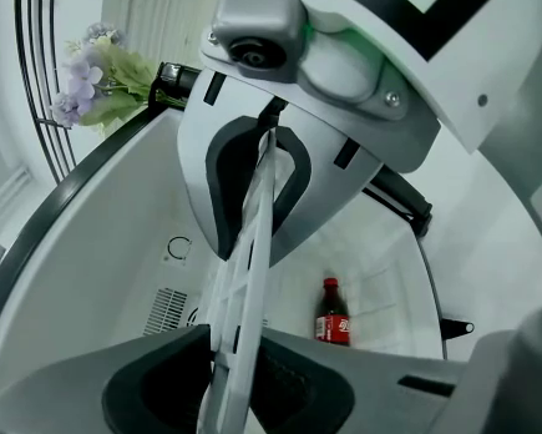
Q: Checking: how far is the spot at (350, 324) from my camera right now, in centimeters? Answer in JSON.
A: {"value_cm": 33}
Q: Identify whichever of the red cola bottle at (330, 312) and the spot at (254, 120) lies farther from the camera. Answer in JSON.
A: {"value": "red cola bottle at (330, 312)"}
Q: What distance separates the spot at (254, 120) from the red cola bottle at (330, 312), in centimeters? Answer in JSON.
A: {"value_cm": 35}
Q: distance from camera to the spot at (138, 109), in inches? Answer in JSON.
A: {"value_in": 7}
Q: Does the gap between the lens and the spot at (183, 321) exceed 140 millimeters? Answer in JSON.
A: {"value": true}
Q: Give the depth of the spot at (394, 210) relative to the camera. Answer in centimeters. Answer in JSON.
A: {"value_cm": 31}
